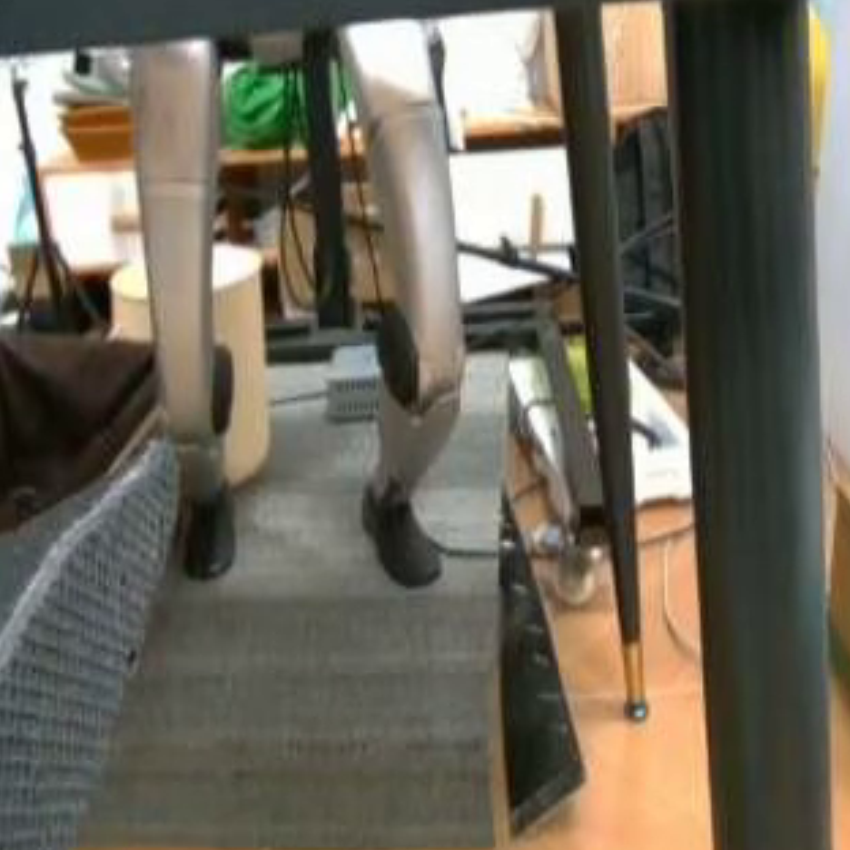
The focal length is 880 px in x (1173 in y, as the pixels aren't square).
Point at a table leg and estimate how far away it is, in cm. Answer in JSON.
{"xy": [739, 66], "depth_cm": 26.1}
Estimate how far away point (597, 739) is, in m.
1.130
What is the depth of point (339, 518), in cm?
137.4
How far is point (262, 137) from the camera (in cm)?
220.6
